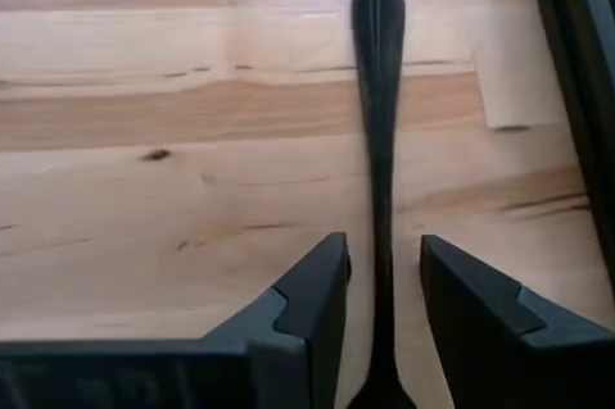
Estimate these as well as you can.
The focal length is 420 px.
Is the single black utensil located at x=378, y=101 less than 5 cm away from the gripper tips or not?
yes
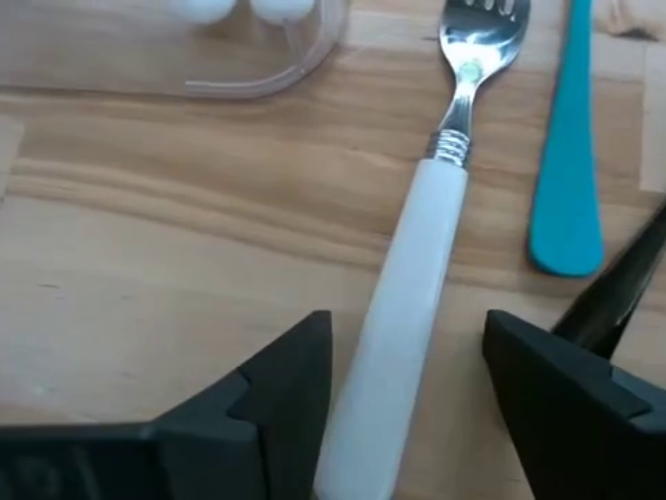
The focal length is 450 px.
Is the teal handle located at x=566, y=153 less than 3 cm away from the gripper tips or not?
no
